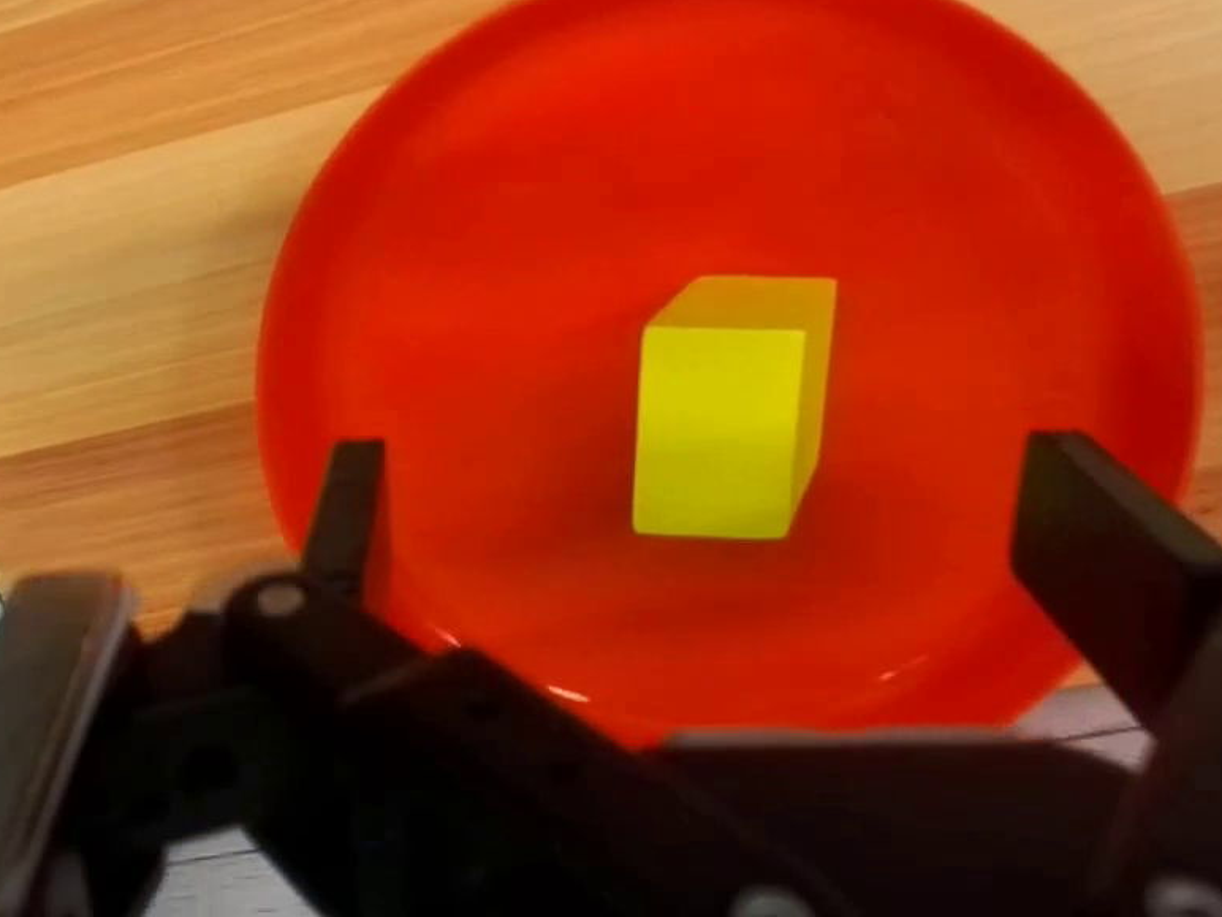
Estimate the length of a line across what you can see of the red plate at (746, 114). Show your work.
True size ≈ 18.6 cm
Opposite edges: (258, 371), (1195, 320)
Apparent size = √((1195 - 258)² + (371 - 320)²) = 938 px
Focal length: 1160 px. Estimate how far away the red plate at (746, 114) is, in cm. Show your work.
Distance from the camera = focal length × true size / apparent size = 1160 × 18.6 / 938 = 23.0 cm
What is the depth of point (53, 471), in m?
0.29
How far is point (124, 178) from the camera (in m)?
0.26
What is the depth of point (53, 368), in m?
0.28
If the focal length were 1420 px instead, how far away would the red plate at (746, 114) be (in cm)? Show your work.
Distance from the camera = focal length × true size / apparent size = 1420 × 18.6 / 938 = 28.2 cm
